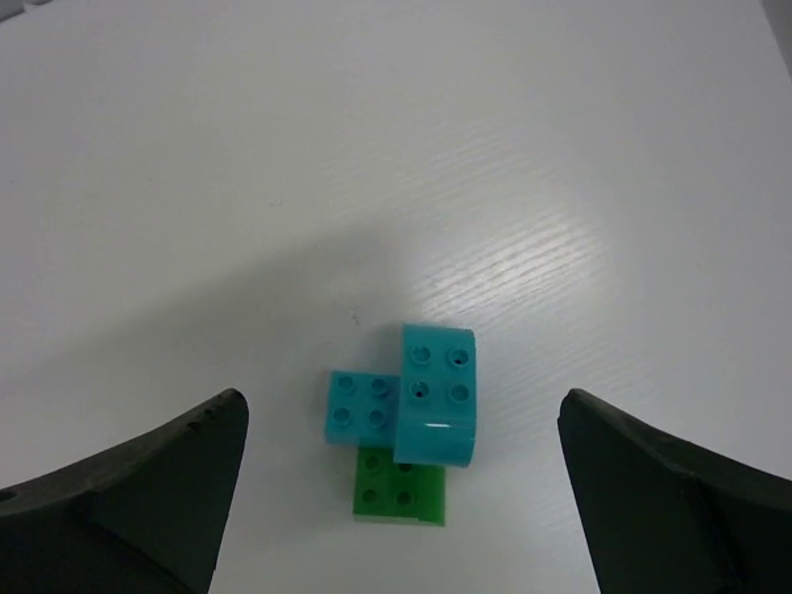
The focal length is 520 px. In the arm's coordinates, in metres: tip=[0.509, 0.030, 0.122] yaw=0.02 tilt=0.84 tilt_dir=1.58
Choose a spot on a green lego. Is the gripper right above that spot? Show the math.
Green lego: at (394, 493)
Where the gripper would land: (395, 360)
Offset right in the picture ≈ -0.001 m
Offset up in the picture ≈ -0.060 m
Picture right, in the arm's axes = (cos(yaw), sin(yaw)) = (cos(0.02), sin(0.02)) = (1.000, 0.020)
Picture up, in the arm's axes = (-sin(yaw), cos(yaw)) = (-0.020, 1.000)
Move = offset right × picture right + offset up × picture up = -0.001 × (1.000, 0.020) + (-0.060) × (-0.020, 1.000) = (0.000, -0.060) m
New position = tip + move = (0.509, 0.030) + (0.000, -0.060) = (0.509, -0.030) m
Distance to move = √(0.000² + (-0.060)²) = 0.060 m
Lined up (within 0.02 m)? 0.060 ≥ 0.02, so no
